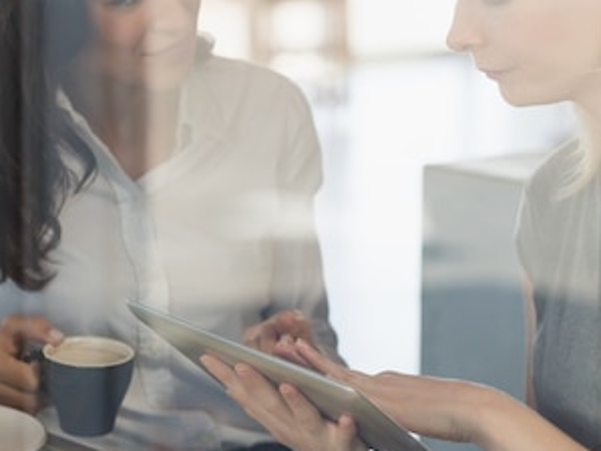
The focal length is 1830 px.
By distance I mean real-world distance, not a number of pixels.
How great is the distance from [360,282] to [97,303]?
1.00ft

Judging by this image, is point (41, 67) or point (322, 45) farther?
point (41, 67)

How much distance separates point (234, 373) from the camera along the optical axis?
148 cm

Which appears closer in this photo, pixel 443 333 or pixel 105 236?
pixel 443 333

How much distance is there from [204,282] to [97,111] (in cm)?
18

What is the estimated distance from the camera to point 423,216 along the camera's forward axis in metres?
1.33

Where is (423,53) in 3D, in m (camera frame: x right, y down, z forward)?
(0.09, -0.12, 1.29)

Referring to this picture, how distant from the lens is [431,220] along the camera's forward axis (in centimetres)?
133

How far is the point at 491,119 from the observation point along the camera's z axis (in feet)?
4.16

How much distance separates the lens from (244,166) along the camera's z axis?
5.00ft

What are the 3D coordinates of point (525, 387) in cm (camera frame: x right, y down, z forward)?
(16, 12, 131)

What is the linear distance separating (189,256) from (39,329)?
0.65 feet

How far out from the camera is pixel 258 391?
4.80ft

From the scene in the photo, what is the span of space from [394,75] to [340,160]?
4.0 inches

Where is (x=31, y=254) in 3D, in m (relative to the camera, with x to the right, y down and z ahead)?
(-0.25, 0.03, 1.68)

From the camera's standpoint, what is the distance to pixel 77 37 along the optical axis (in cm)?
159

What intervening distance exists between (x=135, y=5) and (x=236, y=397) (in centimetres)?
34

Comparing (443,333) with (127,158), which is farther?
(127,158)

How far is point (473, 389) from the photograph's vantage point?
4.36 feet

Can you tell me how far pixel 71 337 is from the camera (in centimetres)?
165

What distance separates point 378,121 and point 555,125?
0.16 meters
